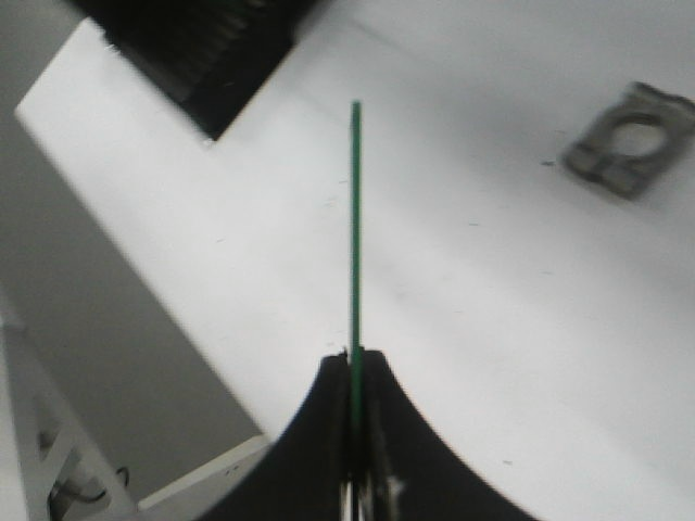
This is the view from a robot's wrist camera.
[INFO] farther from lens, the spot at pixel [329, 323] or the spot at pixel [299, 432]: The spot at pixel [329, 323].
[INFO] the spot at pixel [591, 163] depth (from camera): 10.5 in.
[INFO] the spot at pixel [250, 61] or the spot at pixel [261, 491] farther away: The spot at pixel [250, 61].
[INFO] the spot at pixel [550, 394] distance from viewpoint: 10.0 in.
